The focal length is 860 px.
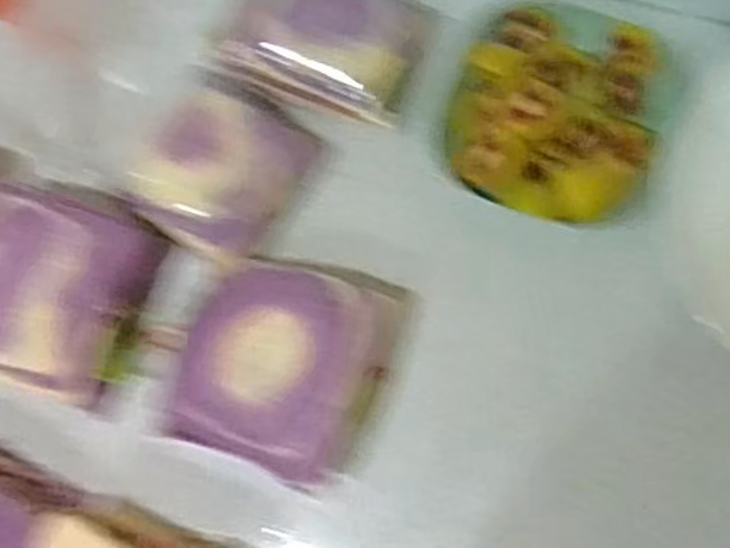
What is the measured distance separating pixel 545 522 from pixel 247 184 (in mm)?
270

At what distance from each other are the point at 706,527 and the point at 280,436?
0.245 m

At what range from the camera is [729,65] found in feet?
1.651

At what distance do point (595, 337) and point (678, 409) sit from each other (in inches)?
2.41

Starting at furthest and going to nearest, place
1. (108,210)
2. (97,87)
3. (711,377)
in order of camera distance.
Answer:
1. (97,87)
2. (108,210)
3. (711,377)

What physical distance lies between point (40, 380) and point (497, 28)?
0.352m

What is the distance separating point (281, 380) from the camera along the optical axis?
1.594 ft

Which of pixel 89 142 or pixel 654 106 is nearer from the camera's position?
pixel 654 106

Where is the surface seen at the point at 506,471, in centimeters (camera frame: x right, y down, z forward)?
(8.4, 11.5, 51.3)

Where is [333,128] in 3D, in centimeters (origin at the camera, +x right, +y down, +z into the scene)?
(-2.0, -9.7, 56.3)

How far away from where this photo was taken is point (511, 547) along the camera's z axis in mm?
502

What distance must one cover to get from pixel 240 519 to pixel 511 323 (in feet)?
0.657

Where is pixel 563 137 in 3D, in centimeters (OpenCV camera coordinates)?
(11.9, -8.2, 50.0)

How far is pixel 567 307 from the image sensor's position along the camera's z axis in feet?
1.688

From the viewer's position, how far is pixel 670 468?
0.497 meters

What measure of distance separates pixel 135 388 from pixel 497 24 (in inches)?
12.77

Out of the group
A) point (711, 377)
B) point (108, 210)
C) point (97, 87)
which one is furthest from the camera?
point (97, 87)

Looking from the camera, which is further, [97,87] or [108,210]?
[97,87]

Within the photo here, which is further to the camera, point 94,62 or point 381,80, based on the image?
point 94,62

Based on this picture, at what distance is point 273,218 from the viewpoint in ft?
1.827

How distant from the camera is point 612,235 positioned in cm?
50.7

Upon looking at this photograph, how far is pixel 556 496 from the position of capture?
51.0 centimetres

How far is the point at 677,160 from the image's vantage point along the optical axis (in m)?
0.502
